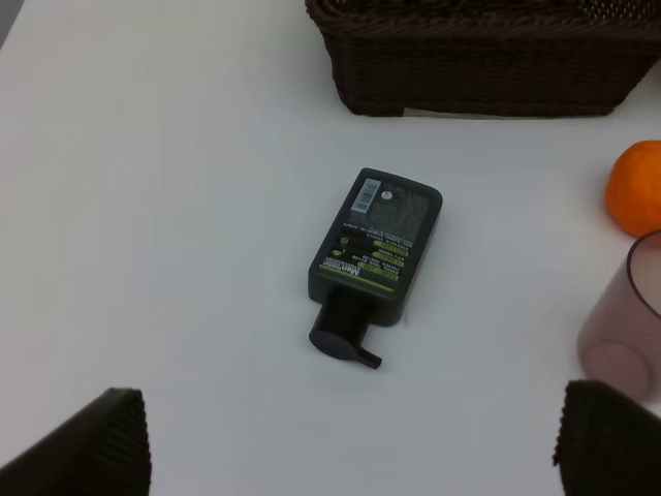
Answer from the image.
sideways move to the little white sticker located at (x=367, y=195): 2.0 cm right
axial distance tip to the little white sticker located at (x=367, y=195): 31.9 cm
